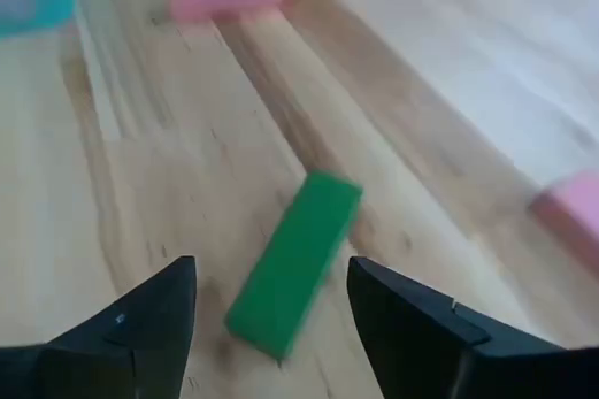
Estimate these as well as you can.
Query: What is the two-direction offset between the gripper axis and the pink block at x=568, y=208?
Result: Right: 11.1 cm, then up: 0.6 cm.
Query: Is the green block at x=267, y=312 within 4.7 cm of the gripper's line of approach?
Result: Yep.
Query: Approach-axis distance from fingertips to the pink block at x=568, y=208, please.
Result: 3.6 cm.
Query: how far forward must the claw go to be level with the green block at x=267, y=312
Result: 1.4 cm.
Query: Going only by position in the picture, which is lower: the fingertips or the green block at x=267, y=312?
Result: The green block at x=267, y=312.
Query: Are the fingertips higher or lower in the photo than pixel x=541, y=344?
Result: Higher.
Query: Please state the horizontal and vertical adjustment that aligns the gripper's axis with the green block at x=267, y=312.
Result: Left: 0.3 cm, then down: 2.5 cm.
